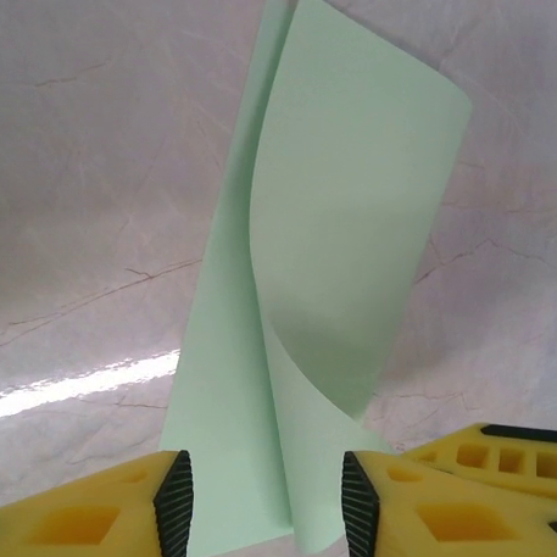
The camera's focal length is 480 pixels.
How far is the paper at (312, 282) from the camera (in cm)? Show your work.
True span ≈ 19.6 cm
Edge pixels: (248, 544), (373, 35)
Span in the image = √((373 − 248)² + (544 − 35)²) = 524 px
Distance from the camera = focal length × true span / span in the image = 480 × 19.6 / 524 = 18.0 cm
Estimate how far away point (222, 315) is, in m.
0.154
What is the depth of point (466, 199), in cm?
20.9
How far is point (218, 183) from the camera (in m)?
0.139
